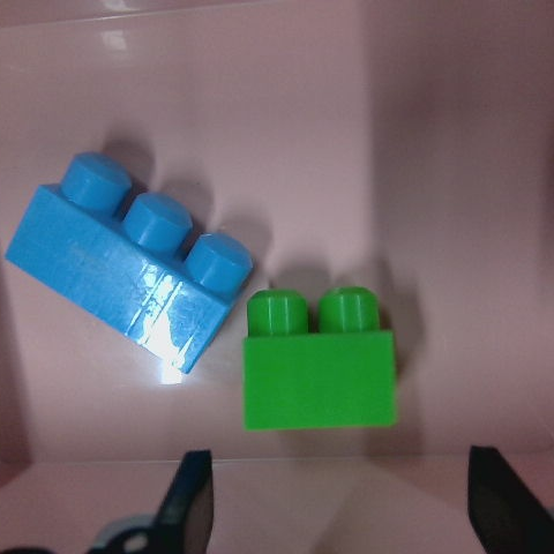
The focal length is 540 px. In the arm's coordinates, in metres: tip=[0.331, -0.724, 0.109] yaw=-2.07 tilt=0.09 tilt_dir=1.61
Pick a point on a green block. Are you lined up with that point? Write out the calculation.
Green block: at (328, 377)
Where the gripper would land: (339, 392)
Gap right in the image: about -0.004 m
Gap up in the image: about 0.006 m
Image right, in the arm's axes = (cos(yaw), sin(yaw)) = (cos(-2.07), sin(-2.07)) = (-0.479, -0.878)
Image up, in the arm's axes = (-sin(yaw), cos(yaw)) = (0.878, -0.479)
Move = gap right * image right + gap up * image up = -0.004 * (-0.479, -0.878) + 0.006 * (0.878, -0.479) = (0.007, 0.001) m
Goal = tip + move = (0.331, -0.724) + (0.007, 0.001) = (0.338, -0.723) m
Length of the move = sqrt(0.007^2 + 0.001^2) = 0.007 m
Lined up (within 0.02 m)? 0.007 < 0.02, so yes
